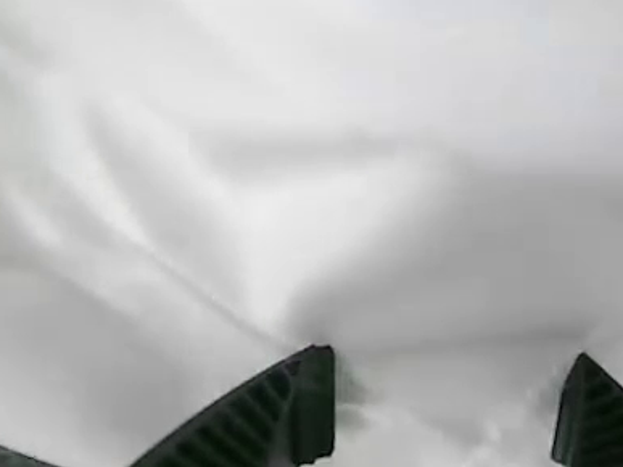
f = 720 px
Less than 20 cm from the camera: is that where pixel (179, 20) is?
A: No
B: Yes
B: Yes
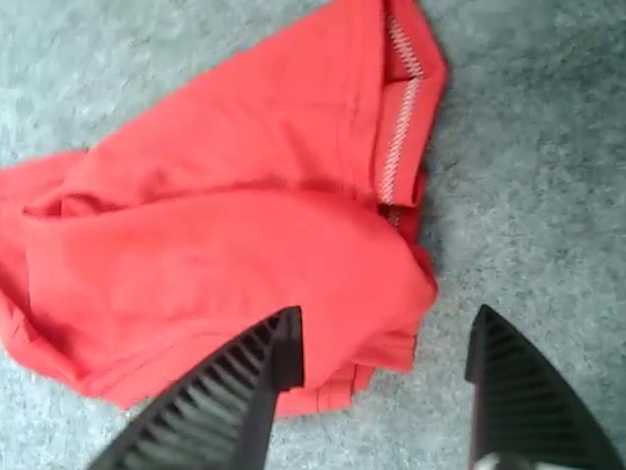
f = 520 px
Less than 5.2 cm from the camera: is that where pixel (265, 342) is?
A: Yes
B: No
B: No
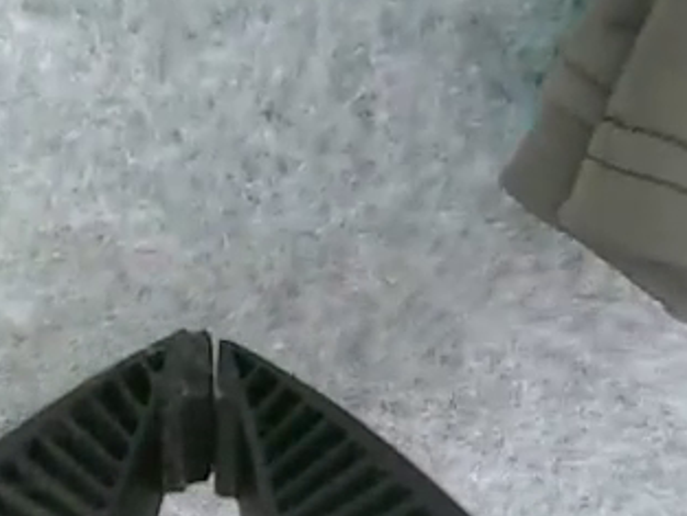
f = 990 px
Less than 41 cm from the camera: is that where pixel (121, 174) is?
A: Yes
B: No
A: Yes
